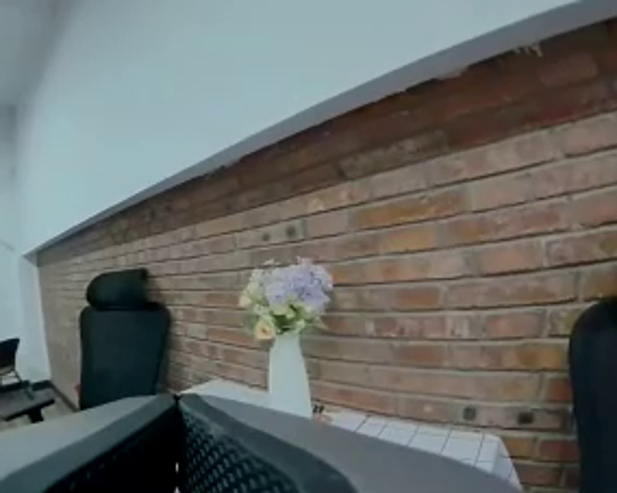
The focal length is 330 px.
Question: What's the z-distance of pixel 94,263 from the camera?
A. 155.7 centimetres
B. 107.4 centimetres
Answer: A

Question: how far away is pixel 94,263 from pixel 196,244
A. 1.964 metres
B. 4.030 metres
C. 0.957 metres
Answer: C

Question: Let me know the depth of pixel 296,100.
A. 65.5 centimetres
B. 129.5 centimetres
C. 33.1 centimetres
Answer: A

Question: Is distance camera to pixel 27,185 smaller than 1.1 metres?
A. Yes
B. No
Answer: B

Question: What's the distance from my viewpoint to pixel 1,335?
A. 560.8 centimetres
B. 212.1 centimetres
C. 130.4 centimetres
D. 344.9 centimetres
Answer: B

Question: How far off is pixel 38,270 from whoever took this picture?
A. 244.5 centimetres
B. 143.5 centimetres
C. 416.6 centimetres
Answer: A

